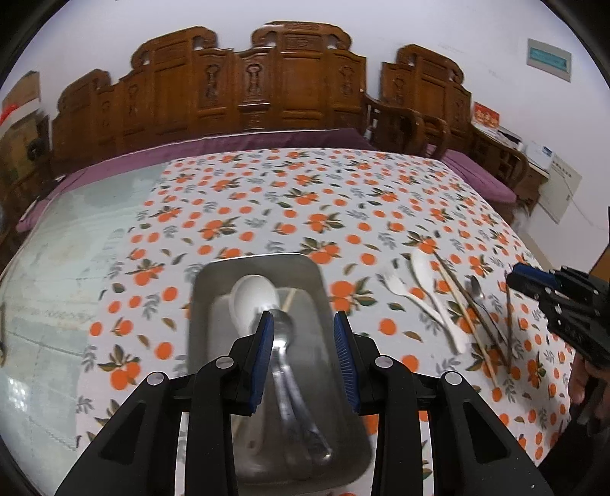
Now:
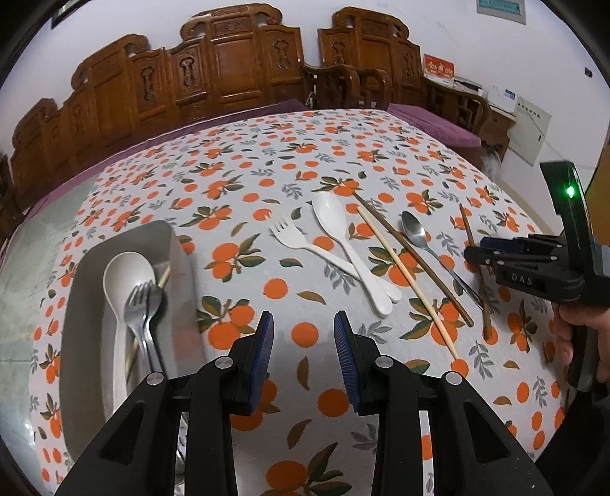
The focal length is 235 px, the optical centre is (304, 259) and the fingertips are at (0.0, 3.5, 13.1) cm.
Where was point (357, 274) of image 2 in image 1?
[443, 322]
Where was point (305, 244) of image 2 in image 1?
[406, 293]
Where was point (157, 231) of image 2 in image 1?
[292, 263]
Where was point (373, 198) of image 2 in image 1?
[447, 258]
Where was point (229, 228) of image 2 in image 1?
[341, 266]
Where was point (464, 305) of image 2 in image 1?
[503, 350]
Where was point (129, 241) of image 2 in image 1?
[256, 265]
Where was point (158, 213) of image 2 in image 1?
[259, 233]
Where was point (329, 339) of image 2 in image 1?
[425, 368]
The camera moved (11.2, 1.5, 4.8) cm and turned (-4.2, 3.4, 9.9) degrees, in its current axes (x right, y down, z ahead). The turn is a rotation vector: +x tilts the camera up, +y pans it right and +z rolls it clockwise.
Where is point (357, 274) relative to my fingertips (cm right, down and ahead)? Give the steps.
Same point in image 1: (443, 322)
Lens distortion: too large to triangulate
Estimated depth: about 20.5 cm
Right of the camera = (x - centre x) * depth / focal length = (357 - 304) * 20.5 / 235 = 4.6 cm
Down from the camera = (y - centre y) * depth / focal length = (274 - 259) * 20.5 / 235 = 1.3 cm
From the fingertips = (right, down, depth) - fingertips = (4.6, 1.3, 20.5) - (0.0, 3.5, 13.1) = (4.6, -2.2, 7.4) cm
Is that point where the fingertips would close? no
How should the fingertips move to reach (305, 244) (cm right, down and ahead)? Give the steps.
Same point in image 1: (406, 293)
Lens distortion: too large to triangulate
Estimated depth: about 23.0 cm
Right of the camera = (x - centre x) * depth / focal length = (305 - 304) * 23.0 / 235 = 0.1 cm
Down from the camera = (y - centre y) * depth / focal length = (244 - 259) * 23.0 / 235 = -1.5 cm
From the fingertips = (right, down, depth) - fingertips = (0.1, -1.5, 23.0) - (0.0, 3.5, 13.1) = (0.1, -5.0, 9.9) cm
Is that point where the fingertips would close? no
